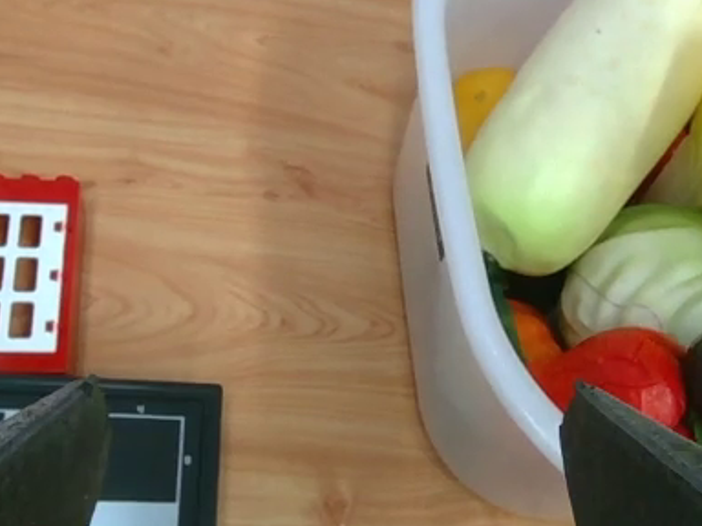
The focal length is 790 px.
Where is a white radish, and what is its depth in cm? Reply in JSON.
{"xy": [593, 110], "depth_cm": 30.1}
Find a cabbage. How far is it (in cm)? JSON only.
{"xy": [664, 274], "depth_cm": 30.2}
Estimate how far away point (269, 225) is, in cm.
42.0
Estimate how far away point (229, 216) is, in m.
0.42
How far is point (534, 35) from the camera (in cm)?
38.7
